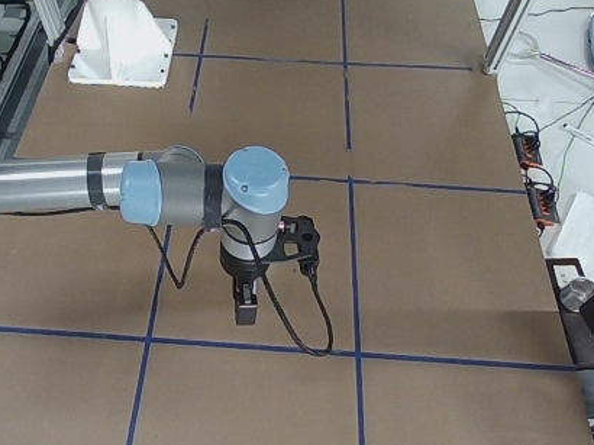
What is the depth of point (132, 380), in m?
0.98
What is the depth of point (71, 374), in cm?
98.4
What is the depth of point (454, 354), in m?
1.01
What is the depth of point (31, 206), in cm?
73.5
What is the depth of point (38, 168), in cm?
72.6
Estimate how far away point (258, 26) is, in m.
1.56
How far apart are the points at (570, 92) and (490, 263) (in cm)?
75.7
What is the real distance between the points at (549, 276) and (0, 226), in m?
1.17
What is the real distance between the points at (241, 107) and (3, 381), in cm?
80.7
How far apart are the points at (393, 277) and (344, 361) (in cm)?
20.9
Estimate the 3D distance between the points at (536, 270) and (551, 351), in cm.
17.4
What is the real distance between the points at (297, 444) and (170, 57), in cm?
101.4
